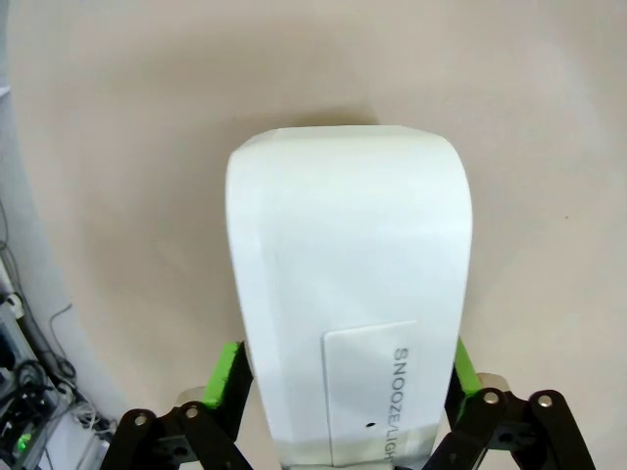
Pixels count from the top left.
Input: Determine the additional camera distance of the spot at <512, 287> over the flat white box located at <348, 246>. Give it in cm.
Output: The spot at <512, 287> sits 8.3 cm further back.
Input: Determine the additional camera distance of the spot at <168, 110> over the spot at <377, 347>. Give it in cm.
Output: The spot at <168, 110> sits 3.6 cm further back.
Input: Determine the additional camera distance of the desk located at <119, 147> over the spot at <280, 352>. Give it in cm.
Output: The desk located at <119, 147> sits 4.2 cm further back.
